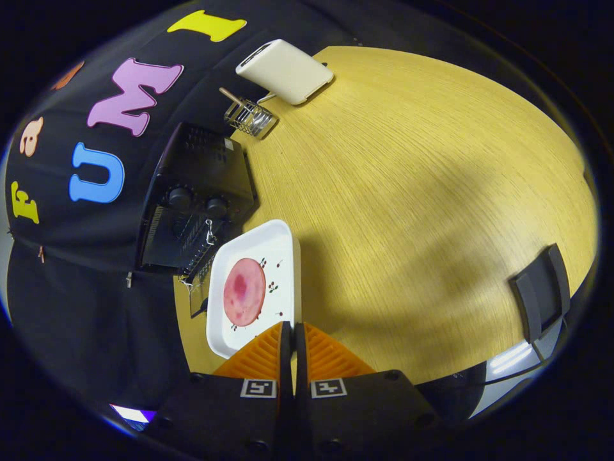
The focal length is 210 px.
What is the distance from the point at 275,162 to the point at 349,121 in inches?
6.53

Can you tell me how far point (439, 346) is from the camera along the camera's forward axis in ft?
0.47

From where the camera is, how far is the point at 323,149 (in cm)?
30.5

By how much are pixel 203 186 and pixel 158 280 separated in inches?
40.90

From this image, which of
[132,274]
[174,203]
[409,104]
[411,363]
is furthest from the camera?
[132,274]

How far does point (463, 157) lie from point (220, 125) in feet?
2.60

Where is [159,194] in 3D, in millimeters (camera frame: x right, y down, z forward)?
(-223, -66, 258)

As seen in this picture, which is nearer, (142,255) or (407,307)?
(407,307)

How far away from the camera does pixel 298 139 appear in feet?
1.15

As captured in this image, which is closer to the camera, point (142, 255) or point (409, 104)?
point (409, 104)

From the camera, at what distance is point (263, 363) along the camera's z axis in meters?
0.09

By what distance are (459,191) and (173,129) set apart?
878 mm

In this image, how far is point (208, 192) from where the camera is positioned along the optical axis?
30.1cm

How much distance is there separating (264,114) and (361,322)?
18.96 inches

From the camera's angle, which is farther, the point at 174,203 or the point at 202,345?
the point at 202,345

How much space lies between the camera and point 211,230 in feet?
1.19

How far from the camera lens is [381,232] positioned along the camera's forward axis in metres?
0.22

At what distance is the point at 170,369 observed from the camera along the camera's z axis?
688 mm

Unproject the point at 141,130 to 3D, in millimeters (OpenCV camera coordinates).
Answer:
(-623, -456, 519)

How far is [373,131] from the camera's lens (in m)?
0.25

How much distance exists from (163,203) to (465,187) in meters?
0.41

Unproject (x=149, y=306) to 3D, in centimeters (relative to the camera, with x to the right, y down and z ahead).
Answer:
(-84.9, 46.5, 82.9)

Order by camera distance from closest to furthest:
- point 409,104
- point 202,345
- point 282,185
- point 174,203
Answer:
point 409,104, point 174,203, point 282,185, point 202,345
